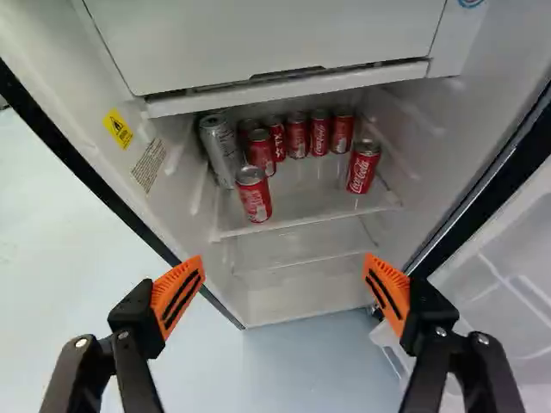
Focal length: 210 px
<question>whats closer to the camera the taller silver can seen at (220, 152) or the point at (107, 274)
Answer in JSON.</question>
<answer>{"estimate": "taller silver can seen at (220, 152)"}</answer>
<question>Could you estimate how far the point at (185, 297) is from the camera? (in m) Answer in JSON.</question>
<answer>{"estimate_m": 0.152}</answer>
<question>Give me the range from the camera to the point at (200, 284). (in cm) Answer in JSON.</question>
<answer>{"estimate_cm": 17.9}</answer>
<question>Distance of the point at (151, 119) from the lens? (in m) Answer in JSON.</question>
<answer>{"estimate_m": 0.259}</answer>
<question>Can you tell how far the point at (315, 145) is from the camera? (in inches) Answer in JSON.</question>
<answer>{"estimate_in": 21.2}</answer>
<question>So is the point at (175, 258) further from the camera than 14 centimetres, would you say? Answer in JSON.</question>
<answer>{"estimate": true}</answer>
